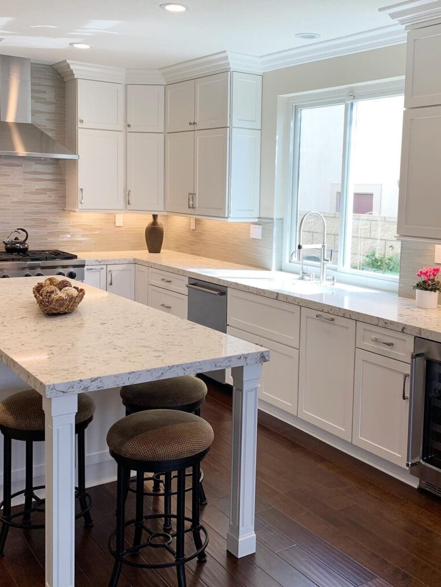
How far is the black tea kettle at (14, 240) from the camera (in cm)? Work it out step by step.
Opposite edges: (17, 228), (16, 253)
Physical span ≈ 22.5 cm
Apparent span = √((17 − 16)² + (253 − 228)²) = 25 px
Focal length ≈ 650 px
Distance from the camera = focal length × physical span / apparent span = 650 × 22.5 / 25 = 585.0 cm
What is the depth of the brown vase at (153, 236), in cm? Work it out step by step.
Opposite edges: (154, 214), (154, 253)
Physical span ≈ 38.2 cm
Apparent span = 253 − 214 = 39 px
Distance from the camera = focal length × physical span / apparent span = 650 × 38.2 / 39 = 636.7 cm
